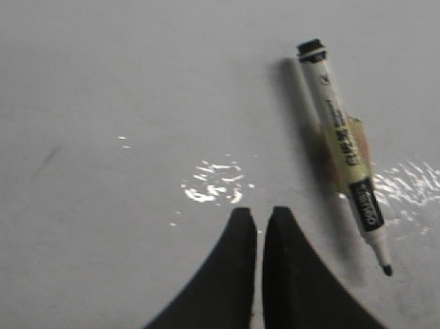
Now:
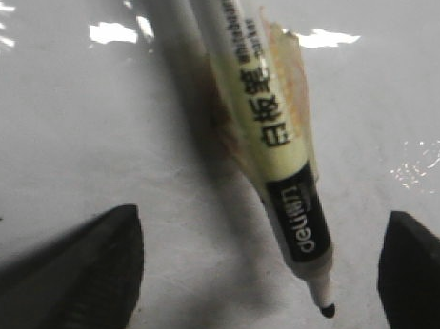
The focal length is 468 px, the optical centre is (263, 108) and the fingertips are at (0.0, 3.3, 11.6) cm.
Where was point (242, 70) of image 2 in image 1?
[336, 130]
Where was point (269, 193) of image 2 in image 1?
[350, 190]
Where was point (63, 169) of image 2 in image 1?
[260, 178]
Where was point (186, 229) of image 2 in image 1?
[310, 219]
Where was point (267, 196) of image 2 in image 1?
[349, 192]
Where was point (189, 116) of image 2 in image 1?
[311, 160]
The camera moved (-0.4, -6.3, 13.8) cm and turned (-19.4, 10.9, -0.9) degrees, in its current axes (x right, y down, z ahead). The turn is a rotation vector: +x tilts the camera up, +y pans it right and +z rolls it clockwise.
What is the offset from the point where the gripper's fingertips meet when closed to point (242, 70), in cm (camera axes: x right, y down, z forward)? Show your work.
In image 1: (336, 130)
Lens distortion: small
Corrected for the turn = (336, 130) rotated by (19.4, -10.9, 0.9) degrees = (248, -32)
Shift in y = -32 - 70 = -102 px
Pixels from centre = -32 - 108 = -140 px
Depth = (focal length · move down - pixels from centre · move ahead) / shift = (468 · (-6.3) - (-140) · 13.8) / (-102) = (-2948.4 - (-1932)) / (-102) = -1016.4 / (-102) = 10.0 cm
Right of the camera = (x - centre x) · depth / focal length = (242 - 263) · 10.0 / 468 = -0.4 cm
Down from the camera = (y - centre y) · depth / focal length = (70 - 108) · 10.0 / 468 = -0.8 cm
From the fingertips = (right, down, depth) - fingertips = (-0.4, -0.8, 10.0) - (0.0, 3.3, 11.6) = (-0.4, -4.1, -1.6) cm
Is that point where the fingertips would close? no
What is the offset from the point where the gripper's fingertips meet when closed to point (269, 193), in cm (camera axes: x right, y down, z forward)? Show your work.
In image 1: (350, 190)
Lens distortion: small
Corrected for the turn = (350, 190) rotated by (19.4, -10.9, 0.9) degrees = (259, 30)
Shift in y = 30 - 193 = -163 px
Pixels from centre = 30 - 108 = -78 px
Depth = (focal length · move down - pixels from centre · move ahead) / shift = (468 · (-6.3) - (-78) · 13.8) / (-163) = (-2948.4 - (-1076.4)) / (-163) = -1872 / (-163) = 11.5 cm
Right of the camera = (x - centre x) · depth / focal length = (269 - 263) · 11.5 / 468 = 0.1 cm
Down from the camera = (y - centre y) · depth / focal length = (193 - 108) · 11.5 / 468 = 2.1 cm
From the fingertips = (right, down, depth) - fingertips = (0.1, 2.1, 11.5) - (0.0, 3.3, 11.6) = (0.1, -1.2, -0.1) cm
Is that point where the fingertips would close? maybe
